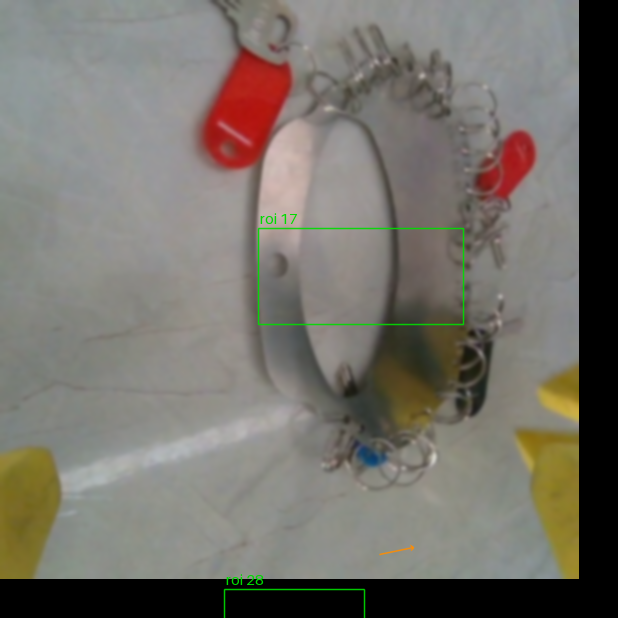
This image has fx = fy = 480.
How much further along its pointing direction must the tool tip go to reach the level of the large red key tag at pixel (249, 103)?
4.3 inches.

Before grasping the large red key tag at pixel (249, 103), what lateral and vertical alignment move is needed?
0.6 inches to the left, 2.3 inches up.

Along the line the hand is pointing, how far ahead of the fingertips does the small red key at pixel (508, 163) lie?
7.0 inches.

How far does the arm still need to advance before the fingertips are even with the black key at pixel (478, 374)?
5.4 inches.

